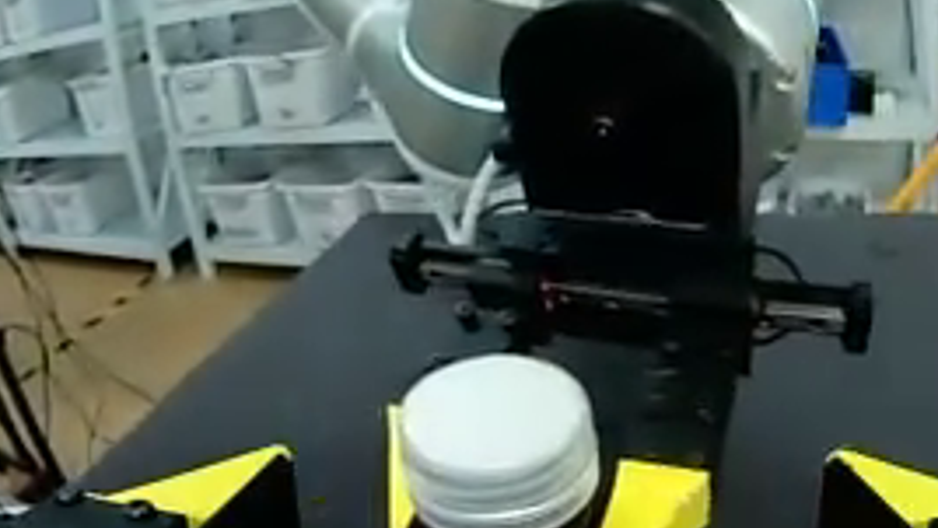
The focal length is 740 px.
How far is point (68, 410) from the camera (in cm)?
159.1
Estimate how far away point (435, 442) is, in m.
0.135
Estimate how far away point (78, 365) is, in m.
1.802
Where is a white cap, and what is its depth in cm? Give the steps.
Position in the image: (498, 431)
Edges: (404, 449), (596, 449)
Span in the image = 596 - 404 = 192 px
Physical span ≈ 3.7 cm
Depth = focal length × physical span / span in the image = 740 × 3.7 / 192 = 14.3 cm
